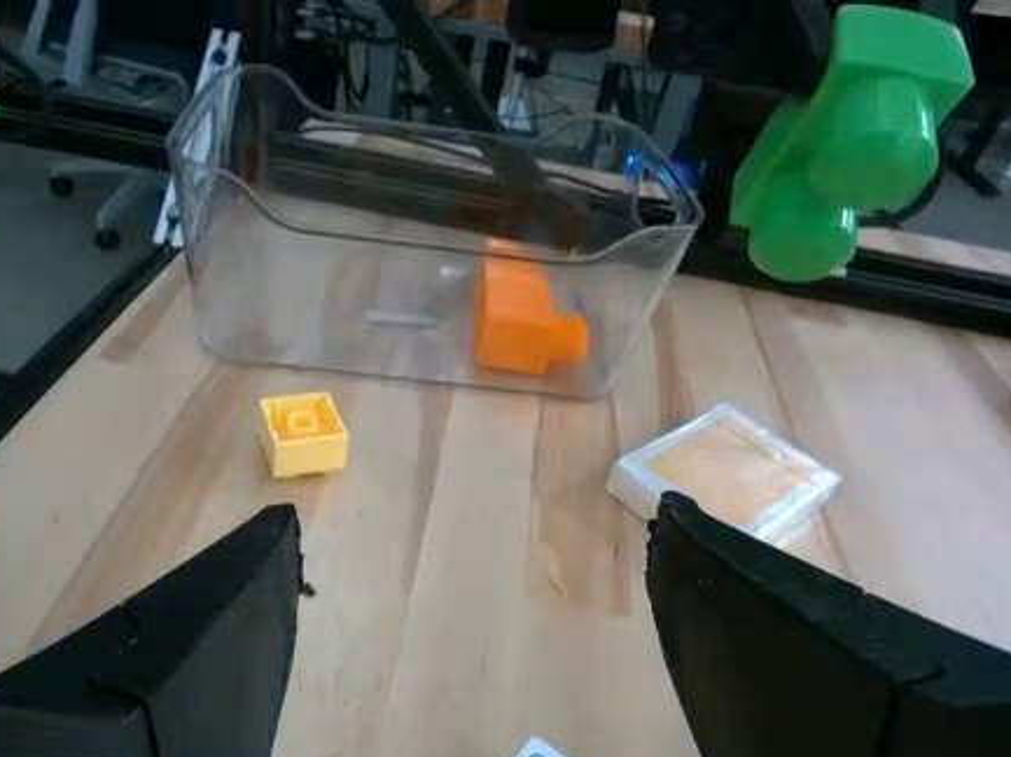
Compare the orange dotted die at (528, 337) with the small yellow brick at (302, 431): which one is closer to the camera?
Going with the small yellow brick.
